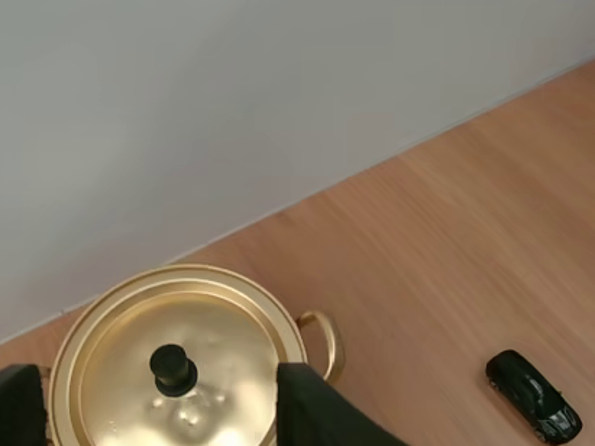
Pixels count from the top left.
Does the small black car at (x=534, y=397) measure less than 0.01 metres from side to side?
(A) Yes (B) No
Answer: (B) No
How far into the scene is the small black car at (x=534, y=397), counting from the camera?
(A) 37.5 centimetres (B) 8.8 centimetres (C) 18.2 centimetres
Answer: (A) 37.5 centimetres
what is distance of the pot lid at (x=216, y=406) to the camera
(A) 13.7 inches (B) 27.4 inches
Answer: (A) 13.7 inches
